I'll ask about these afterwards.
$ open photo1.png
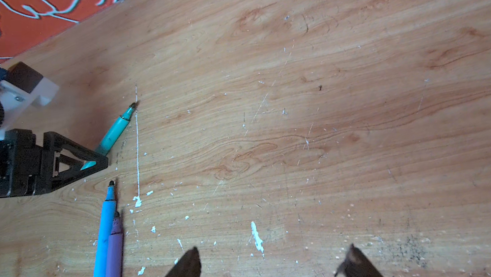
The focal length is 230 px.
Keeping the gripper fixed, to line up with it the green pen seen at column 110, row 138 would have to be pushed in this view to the right.
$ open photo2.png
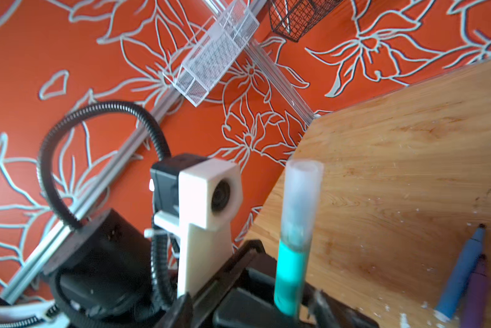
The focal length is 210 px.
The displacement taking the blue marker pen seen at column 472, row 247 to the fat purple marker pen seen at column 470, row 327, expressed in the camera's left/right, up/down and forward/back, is 3.9 cm left, 6.8 cm down and 3.5 cm back.
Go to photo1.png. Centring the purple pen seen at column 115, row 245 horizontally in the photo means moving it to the right.
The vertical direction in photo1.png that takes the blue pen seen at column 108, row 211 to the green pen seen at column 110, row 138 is up.
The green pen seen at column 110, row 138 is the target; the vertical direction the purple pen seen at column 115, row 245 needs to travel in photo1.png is up.
